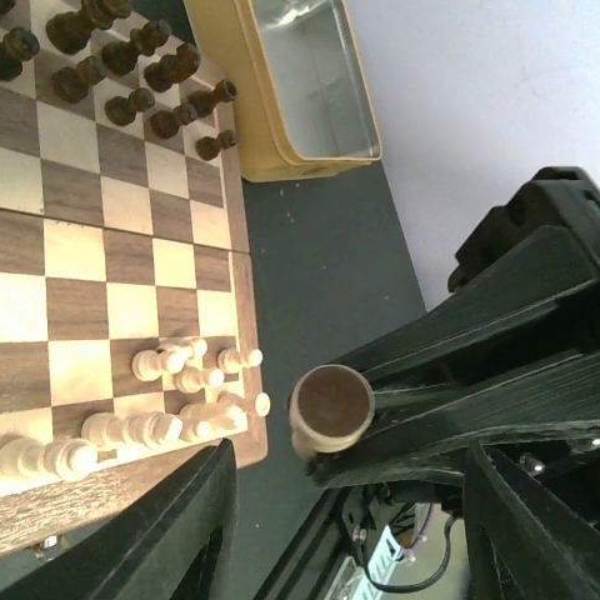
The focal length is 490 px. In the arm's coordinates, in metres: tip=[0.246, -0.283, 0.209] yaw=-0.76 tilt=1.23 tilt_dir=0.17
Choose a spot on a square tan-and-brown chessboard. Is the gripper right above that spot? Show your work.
Square tan-and-brown chessboard: at (99, 238)
Where the gripper would land: (352, 472)
Gap right in the picture ≈ 0.031 m (measured parallel to the ground, though from here the point appears left of the landing spot)
Gap up in the picture ≈ 0.122 m
Picture right, in the arm's axes = (cos(yaw), sin(yaw)) = (cos(-0.76), sin(-0.76)) = (0.725, -0.689)
Picture up, in the arm's axes = (-sin(yaw), cos(yaw)) = (0.689, 0.725)
Move = gap right · picture right + gap up · picture up = 0.031 · (0.725, -0.689) + 0.122 · (0.689, 0.725) = (0.107, 0.067) m
Target = tip + move = (0.246, -0.283) + (0.107, 0.067) = (0.353, -0.216) m
Length of the move = √(0.107² + 0.067²) = 0.126 m
Lined up (within 0.02 m)? 0.126 ≥ 0.02, so no
